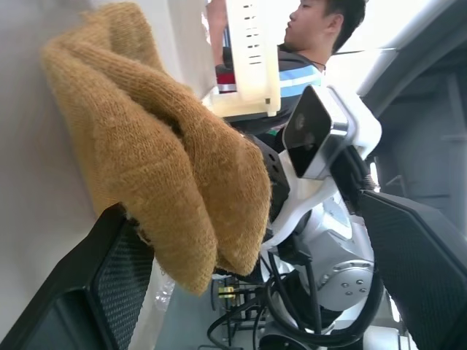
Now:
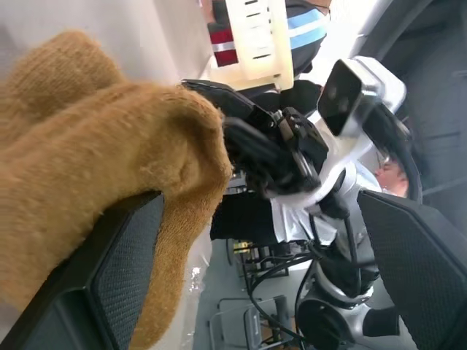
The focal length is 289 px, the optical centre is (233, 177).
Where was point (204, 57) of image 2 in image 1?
[209, 85]
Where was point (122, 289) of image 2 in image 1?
on the gripper
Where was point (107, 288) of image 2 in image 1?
on the gripper
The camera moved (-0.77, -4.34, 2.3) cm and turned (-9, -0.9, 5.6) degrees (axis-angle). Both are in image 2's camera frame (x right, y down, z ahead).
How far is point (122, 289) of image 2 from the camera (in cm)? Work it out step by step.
Same point in image 1: it moves with the camera, so can't triangulate
Depth ≈ 6.6 cm
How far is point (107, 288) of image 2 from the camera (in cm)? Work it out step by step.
Same point in image 1: it moves with the camera, so can't triangulate
Depth ≈ 6.0 cm
